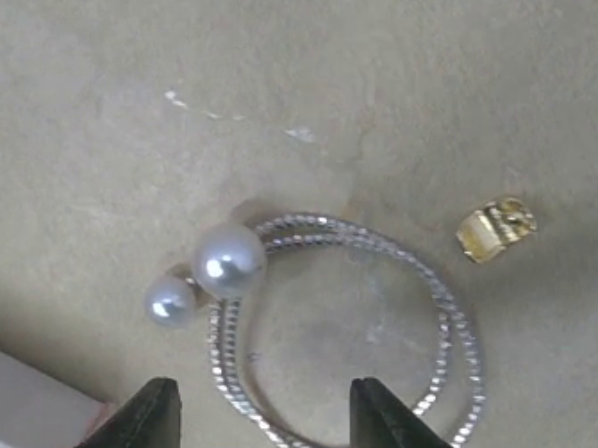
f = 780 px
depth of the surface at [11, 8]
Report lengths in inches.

Roughly 6.4 in.

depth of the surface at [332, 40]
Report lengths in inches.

Roughly 6.0 in.

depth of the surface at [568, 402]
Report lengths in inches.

Roughly 6.5 in.

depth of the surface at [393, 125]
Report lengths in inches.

Roughly 6.1 in.

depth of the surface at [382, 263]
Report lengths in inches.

Roughly 6.5 in.

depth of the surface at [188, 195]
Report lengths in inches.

Roughly 6.6 in.

